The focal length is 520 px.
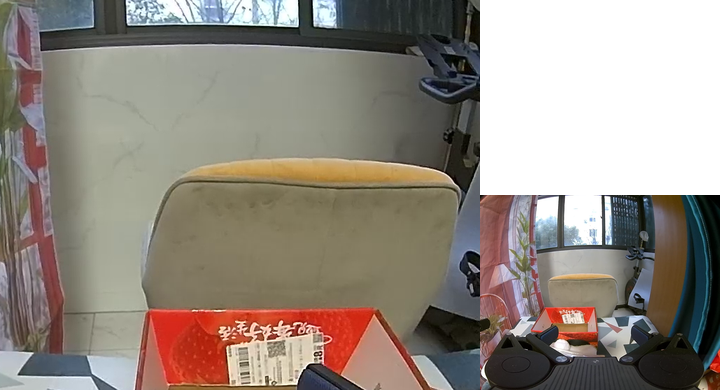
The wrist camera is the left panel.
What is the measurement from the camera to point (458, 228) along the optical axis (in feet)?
4.849

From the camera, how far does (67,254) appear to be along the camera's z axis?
187.4 centimetres

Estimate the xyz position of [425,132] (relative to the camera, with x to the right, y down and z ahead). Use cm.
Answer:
(74.0, -25.4, 198.1)

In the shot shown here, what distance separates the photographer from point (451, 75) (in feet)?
5.087

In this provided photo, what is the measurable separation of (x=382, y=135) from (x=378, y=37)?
39.1 cm

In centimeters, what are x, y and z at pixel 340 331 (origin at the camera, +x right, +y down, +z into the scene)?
(13.8, 17.6, 66.9)

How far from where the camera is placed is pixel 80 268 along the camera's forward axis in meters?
1.895

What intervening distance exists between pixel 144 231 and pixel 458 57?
1289 millimetres

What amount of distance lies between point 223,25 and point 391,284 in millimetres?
1416

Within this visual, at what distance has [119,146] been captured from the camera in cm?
179.9

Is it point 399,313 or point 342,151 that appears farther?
point 342,151

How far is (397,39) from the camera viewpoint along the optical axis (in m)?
1.990

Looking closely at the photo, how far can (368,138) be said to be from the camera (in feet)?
6.405

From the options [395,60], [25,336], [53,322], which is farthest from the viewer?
[395,60]

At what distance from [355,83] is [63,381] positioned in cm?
156.3

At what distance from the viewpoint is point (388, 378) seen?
0.574 meters

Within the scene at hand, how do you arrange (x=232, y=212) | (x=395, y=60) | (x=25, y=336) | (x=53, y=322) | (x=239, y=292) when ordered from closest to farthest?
(x=232, y=212) < (x=239, y=292) < (x=25, y=336) < (x=53, y=322) < (x=395, y=60)

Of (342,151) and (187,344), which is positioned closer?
(187,344)

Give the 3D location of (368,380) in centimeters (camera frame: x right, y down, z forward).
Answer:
(16.8, 22.4, 61.4)

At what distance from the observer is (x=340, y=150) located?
1.945 meters

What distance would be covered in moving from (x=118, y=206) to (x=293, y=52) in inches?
33.49

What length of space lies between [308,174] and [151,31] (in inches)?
55.04

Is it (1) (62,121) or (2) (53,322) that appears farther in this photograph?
(1) (62,121)
